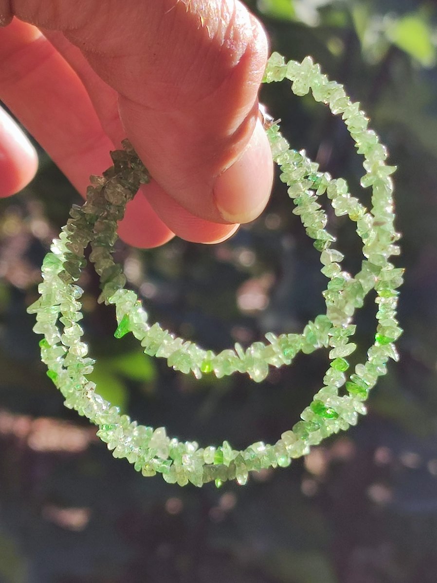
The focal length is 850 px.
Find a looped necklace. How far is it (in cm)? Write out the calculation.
Position in the image: (238, 359)
Endpoints: (74, 408), (392, 190)
Apparent size = √((392 − 74)² + (408 − 190)²) = 386 px
True size ≈ 6.8 cm
Distance from the camera = focal length × true size / apparent size = 850 × 6.8 / 386 = 15.0 cm
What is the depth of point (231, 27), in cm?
13.6
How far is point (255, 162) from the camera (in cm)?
15.3
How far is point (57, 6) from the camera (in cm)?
13.5
